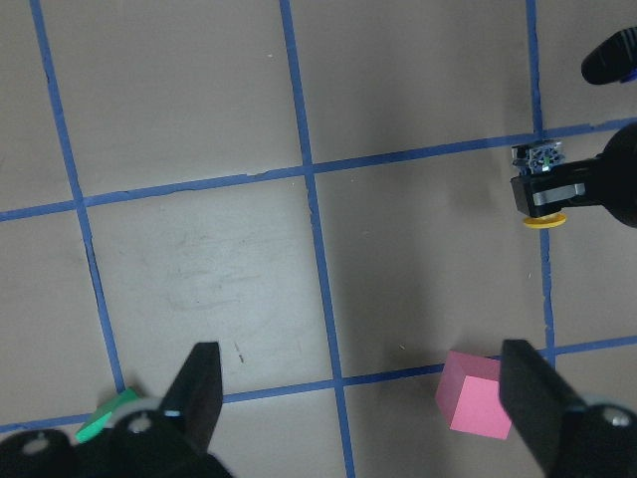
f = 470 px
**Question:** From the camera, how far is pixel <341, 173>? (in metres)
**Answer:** 0.477 metres

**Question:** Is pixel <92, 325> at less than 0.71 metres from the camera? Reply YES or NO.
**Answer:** YES

